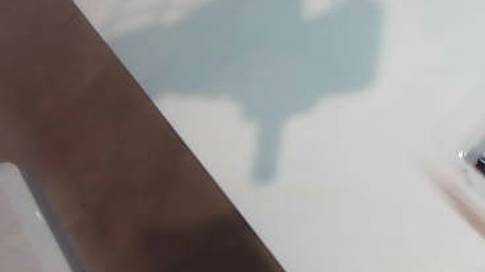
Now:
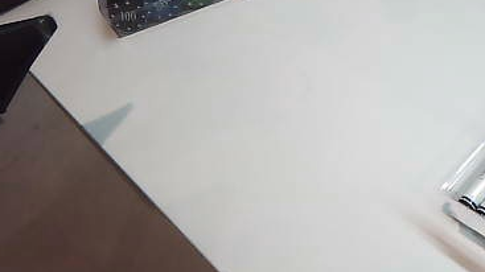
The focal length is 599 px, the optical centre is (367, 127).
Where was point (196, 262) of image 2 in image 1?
[217, 201]
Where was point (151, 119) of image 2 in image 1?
[171, 38]
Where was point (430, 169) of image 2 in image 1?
[451, 118]
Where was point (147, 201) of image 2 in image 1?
[170, 131]
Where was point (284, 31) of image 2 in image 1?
out of view
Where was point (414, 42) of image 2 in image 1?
out of view
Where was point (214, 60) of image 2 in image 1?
out of view
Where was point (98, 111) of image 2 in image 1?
[119, 26]
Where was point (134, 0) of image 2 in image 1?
out of view
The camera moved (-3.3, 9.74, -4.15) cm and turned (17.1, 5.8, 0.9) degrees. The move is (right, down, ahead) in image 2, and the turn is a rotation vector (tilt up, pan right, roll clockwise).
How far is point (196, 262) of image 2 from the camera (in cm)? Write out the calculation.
Match in image 1: (217, 201)
Lens distortion: small
Without the rotation = (217, 201) rotated by (-17.1, -5.8, -0.9) degrees = (136, 405)
Shift in y = 405 - 262 = 143 px
Pixels from centre = 405 - 127 = 278 px
Depth = (focal length · move down - pixels from centre · move ahead) / shift = (599 · 9.74 - 278 · (-4.15)) / 143 = (5834.26 - (-1153.7)) / 143 = 6987.96 / 143 = 48.9 cm
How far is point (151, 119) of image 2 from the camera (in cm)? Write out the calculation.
Match in image 1: (171, 38)
Lens distortion: small
Without the rotation = (171, 38) rotated by (-17.1, -5.8, -0.9) degrees = (101, 222)
Shift in y = 222 - 119 = 103 px
Pixels from centre = 222 - 127 = 95 px
Depth = (focal length · move down - pixels from centre · move ahead) / shift = (599 · 9.74 - 95 · (-4.15)) / 103 = (5834.26 - (-394.25)) / 103 = 6228.51 / 103 = 60.5 cm
